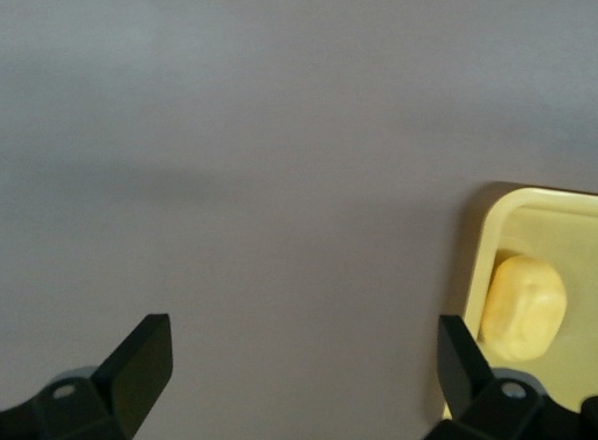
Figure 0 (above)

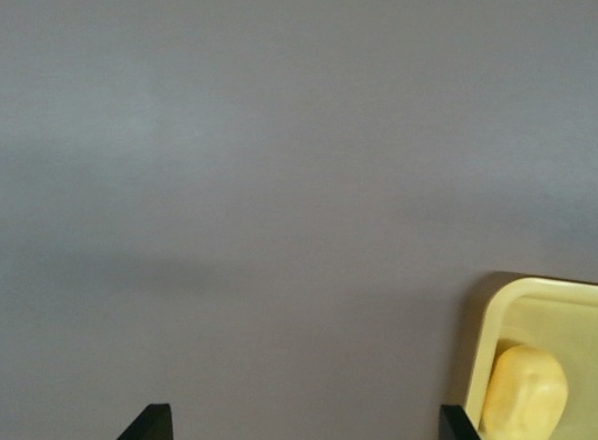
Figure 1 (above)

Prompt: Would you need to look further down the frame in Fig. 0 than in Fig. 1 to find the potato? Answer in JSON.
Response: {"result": "no"}

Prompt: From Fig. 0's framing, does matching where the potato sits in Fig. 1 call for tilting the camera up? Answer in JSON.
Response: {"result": "yes"}

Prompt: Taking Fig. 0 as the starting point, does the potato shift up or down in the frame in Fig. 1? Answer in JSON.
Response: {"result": "down"}

